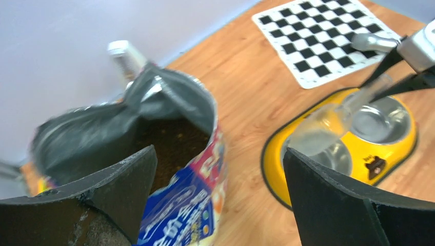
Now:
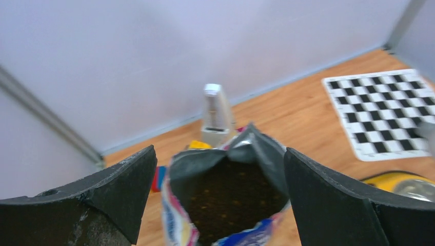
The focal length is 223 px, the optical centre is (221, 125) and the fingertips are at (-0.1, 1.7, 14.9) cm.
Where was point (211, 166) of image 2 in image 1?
[124, 133]
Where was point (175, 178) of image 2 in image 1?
[65, 158]
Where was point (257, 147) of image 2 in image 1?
[171, 93]
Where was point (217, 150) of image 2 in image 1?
[113, 107]
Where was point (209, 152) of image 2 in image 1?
[106, 114]
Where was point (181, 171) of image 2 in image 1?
[73, 147]
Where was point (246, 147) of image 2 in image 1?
[159, 97]
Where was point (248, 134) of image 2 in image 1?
[152, 79]
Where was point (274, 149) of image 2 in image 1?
[187, 88]
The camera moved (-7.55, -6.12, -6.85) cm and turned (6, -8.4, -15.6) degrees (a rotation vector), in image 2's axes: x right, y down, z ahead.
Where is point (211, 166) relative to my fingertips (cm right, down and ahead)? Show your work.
In image 1: (124, 133)
Lens distortion: small
Without the rotation = (124, 133) rotated by (-6, 8.4, 15.6) degrees = (158, 134)
Parallax in x = 158 - 211 = -53 px
Pixels from centre = 158 - 221 = -63 px
Depth = (focal length × move right - pixels from centre × move ahead) / parallax = (223 × (-7.55) - (-63) × (-6.85)) / (-53) = (-1683.65 - 431.55) / (-53) = -2115.2 / (-53) = 39.9 cm
Right of the camera ≈ -1.8 cm
Down from the camera ≈ 7.5 cm
From the fingertips = (right, down, depth) - fingertips = (-1.8, 7.5, 39.9) - (-0.1, 1.7, 14.9) = (-1.7, 5.8, 25.0) cm
Would the fingertips close on that exact spot? no
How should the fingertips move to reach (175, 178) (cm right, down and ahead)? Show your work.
In image 1: (65, 158)
Lens distortion: small
Without the rotation = (65, 158) rotated by (-6, 8.4, 15.6) degrees = (102, 142)
Parallax in x = 102 - 175 = -73 px
Pixels from centre = 102 - 221 = -119 px
Depth = (focal length × move right - pixels from centre × move ahead) / parallax = (223 × (-7.55) - (-119) × (-6.85)) / (-73) = (-1683.65 - 815.15) / (-73) = -2498.8 / (-73) = 34.2 cm
Right of the camera ≈ -7.2 cm
Down from the camera ≈ 8.3 cm
From the fingertips = (right, down, depth) - fingertips = (-7.2, 8.3, 34.2) - (-0.1, 1.7, 14.9) = (-7.1, 6.6, 19.3) cm
Would the fingertips close on that exact spot? no
